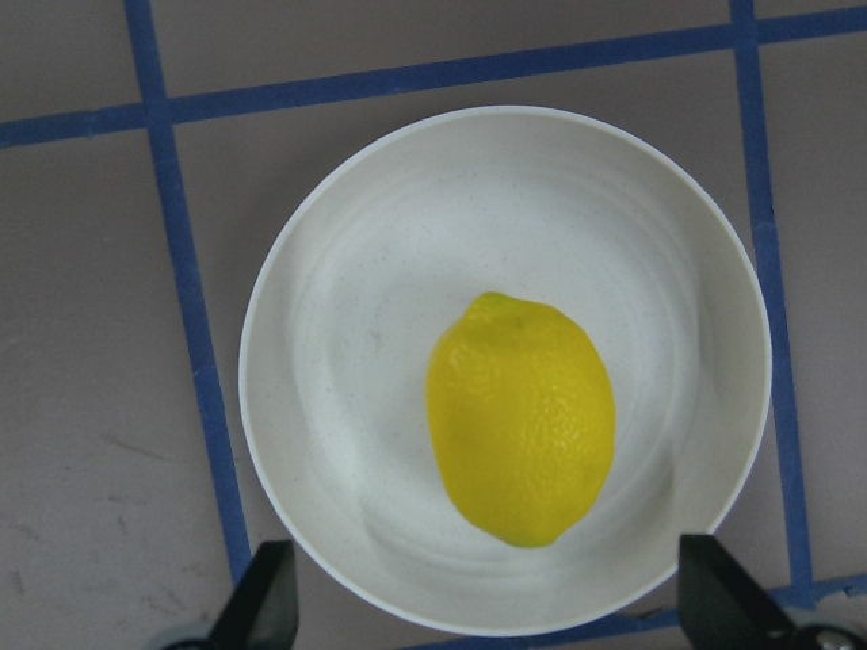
More than 30mm wide: is that true of the lemon? -> yes
Can you tell me whether the bowl or the lemon is closer to the camera? -> lemon
